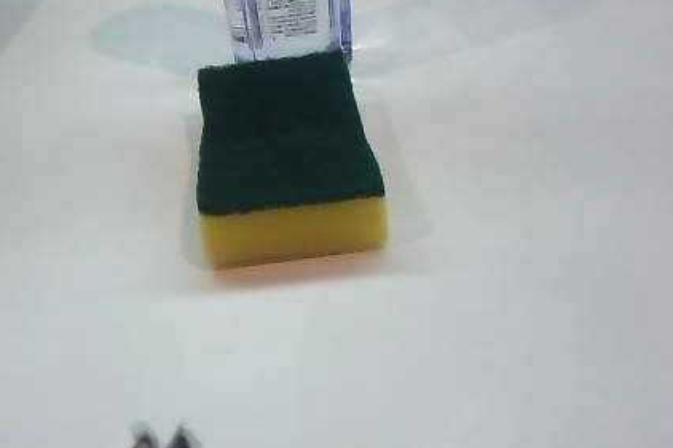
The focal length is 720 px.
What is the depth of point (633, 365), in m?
0.220
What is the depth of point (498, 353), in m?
0.231
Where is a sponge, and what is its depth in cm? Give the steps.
Location: (292, 187)
Edges: (199, 169), (368, 148)
Size in pixels = √((368 - 199)² + (169 - 148)²) = 170 px
Actual size ≈ 6.6 cm
Distance from the camera = focal length · actual size / size in pixels = 720 · 6.6 / 170 = 28.0 cm
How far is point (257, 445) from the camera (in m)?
0.218
